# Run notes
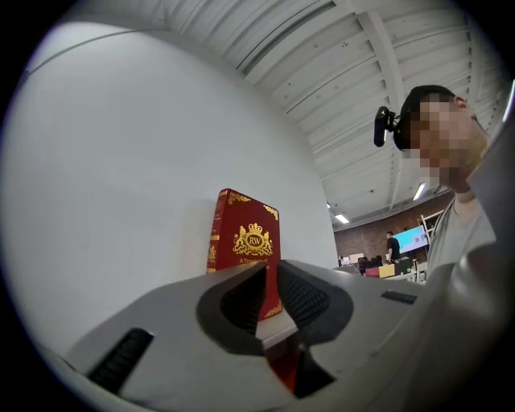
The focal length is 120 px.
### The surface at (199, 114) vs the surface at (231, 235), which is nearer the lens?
The surface at (231, 235)

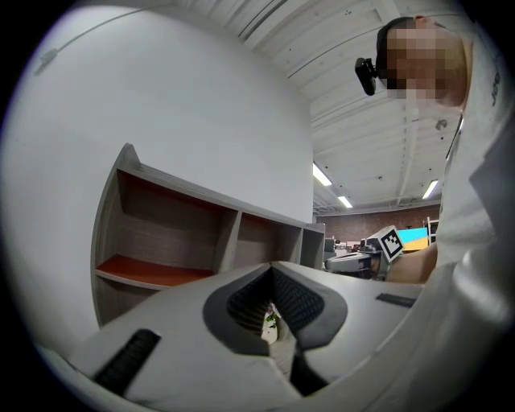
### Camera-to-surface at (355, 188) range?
About 265.6cm

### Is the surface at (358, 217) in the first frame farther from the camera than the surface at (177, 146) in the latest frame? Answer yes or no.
Yes

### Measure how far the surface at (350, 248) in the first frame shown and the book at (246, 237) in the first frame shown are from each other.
About 558.0cm

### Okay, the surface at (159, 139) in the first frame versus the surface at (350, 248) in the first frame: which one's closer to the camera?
The surface at (159, 139) in the first frame

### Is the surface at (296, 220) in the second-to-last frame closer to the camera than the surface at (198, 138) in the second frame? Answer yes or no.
No

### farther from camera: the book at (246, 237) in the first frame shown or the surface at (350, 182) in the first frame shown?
The surface at (350, 182) in the first frame shown

